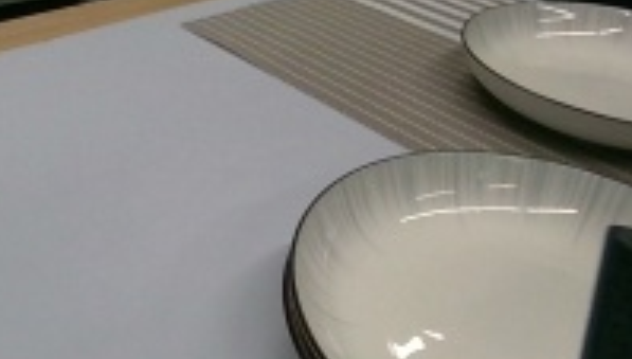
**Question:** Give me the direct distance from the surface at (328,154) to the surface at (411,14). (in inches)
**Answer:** 9.2 inches.

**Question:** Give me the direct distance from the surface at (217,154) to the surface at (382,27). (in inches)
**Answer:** 8.8 inches.

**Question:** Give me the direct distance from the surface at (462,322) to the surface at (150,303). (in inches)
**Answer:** 4.8 inches.

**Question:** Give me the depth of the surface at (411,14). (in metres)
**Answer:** 0.572 metres.

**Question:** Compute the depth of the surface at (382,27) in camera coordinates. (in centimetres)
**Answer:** 54.1 centimetres.

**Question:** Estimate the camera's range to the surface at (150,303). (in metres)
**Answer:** 0.268 metres.

